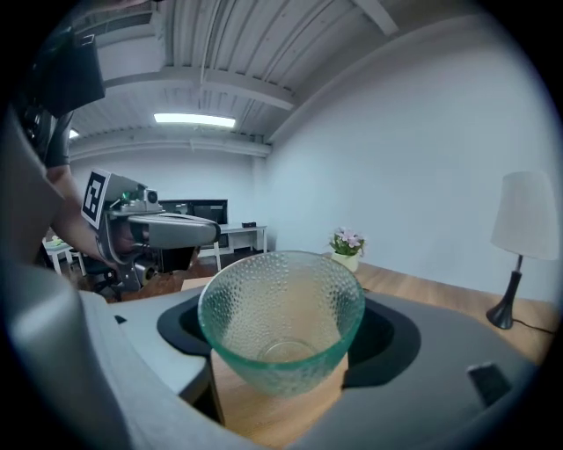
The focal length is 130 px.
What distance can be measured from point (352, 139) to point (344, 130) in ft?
0.483

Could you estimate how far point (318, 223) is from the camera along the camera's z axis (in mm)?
1621

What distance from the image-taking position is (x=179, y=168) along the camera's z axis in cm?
250.8

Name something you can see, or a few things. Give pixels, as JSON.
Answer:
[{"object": "green dimpled glass cup", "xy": [281, 326]}]

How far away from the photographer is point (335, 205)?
1.371 metres

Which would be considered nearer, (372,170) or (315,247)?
(372,170)

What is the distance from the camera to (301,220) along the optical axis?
1925 mm

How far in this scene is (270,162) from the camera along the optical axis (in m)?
2.698

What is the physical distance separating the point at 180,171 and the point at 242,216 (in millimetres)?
1824

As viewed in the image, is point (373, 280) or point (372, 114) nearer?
point (373, 280)

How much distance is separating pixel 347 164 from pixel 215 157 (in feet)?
9.662

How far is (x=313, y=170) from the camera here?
5.300 feet

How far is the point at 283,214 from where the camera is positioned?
2.342 metres

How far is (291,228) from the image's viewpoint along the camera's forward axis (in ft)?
7.084

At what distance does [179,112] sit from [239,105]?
3.501 ft

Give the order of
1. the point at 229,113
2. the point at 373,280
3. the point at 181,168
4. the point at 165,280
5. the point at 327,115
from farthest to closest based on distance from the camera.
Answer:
1. the point at 181,168
2. the point at 229,113
3. the point at 165,280
4. the point at 327,115
5. the point at 373,280

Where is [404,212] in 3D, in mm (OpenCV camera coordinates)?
(921, -67, 790)

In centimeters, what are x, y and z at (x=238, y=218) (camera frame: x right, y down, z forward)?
(-105.6, -6.8, 322.7)
